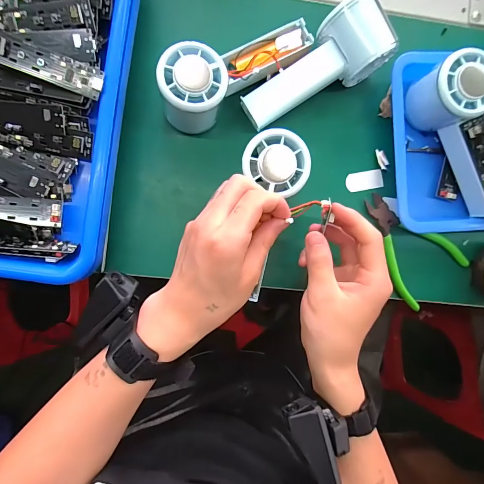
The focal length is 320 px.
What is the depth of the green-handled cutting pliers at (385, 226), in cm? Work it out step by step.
Opposite edges: (373, 194), (418, 311)
Actual size parallel to the image plane: about 12.9 cm
Size in the image = sqrt((418 - 373)^2 + (311 - 194)^2) = 125 px
Distance = focal length * actual size / size in the image = 320 * 12.9 / 125 = 33.0 cm
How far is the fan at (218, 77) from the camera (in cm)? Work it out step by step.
Opposite edges: (168, 122), (302, 17)
Actual size parallel to the image plane: about 15.7 cm
Size in the image = sqrt((302 - 168)^2 + (122 - 17)^2) = 170 px
Distance = focal length * actual size / size in the image = 320 * 15.7 / 170 = 29.6 cm
